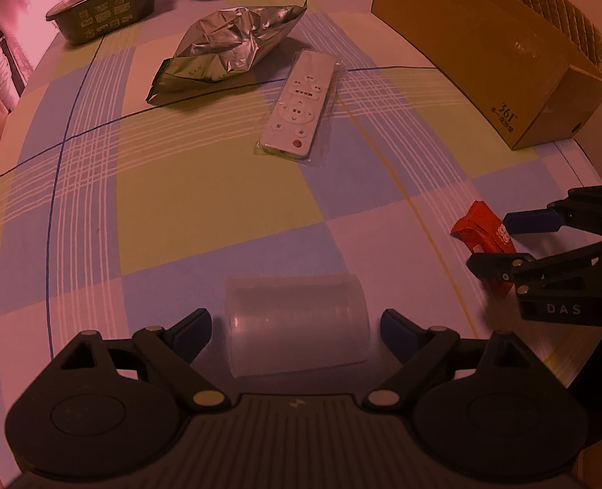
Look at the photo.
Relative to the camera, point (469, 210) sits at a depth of 20.7 cm.
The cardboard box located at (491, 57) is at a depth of 23.0 cm.
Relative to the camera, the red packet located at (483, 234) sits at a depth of 19.1 cm.
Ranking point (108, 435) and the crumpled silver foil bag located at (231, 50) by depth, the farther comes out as the crumpled silver foil bag located at (231, 50).
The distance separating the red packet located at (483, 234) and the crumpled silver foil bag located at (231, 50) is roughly 26.4 cm.
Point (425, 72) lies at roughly 30.9 cm from the camera.
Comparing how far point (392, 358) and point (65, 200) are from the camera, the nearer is point (392, 358).
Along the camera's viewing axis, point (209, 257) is 19.0 cm out.
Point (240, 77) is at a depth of 27.3 cm.
